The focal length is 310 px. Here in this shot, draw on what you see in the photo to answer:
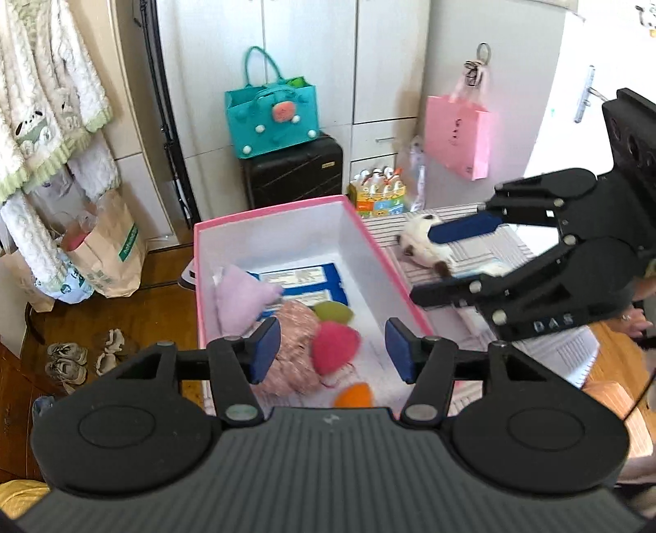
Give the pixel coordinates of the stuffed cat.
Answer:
(427, 246)

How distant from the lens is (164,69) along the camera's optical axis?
72.2cm

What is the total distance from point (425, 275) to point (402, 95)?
1.010 meters

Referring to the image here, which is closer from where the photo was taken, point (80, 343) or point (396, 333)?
point (396, 333)

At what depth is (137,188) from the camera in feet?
3.451

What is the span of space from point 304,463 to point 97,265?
1078mm

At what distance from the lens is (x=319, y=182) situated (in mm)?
1030

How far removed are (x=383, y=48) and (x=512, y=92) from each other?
516mm

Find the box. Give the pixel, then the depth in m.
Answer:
(355,249), 0.389 m

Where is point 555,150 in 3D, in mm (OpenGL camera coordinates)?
(725, 332, -744)

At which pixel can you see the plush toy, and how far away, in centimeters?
[242, 294], 33.4 centimeters

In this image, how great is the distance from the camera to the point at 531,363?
2.76 inches

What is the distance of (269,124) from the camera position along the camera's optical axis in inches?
33.72

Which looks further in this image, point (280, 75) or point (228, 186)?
point (228, 186)

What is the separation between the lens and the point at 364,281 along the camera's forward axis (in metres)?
0.384

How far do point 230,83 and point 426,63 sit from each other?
811 mm

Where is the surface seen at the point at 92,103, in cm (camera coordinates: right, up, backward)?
(-73.2, 46.1, -64.1)

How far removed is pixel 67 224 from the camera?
914 millimetres

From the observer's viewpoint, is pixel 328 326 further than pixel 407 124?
No

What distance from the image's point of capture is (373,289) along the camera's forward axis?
361 millimetres
